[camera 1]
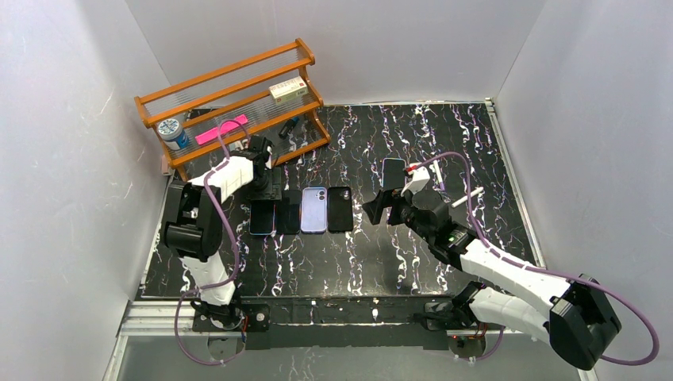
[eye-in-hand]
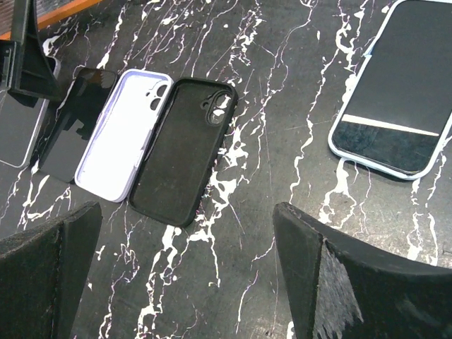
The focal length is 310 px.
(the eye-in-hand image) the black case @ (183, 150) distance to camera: 31.2 centimeters
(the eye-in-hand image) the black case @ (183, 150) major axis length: 15.3 centimeters
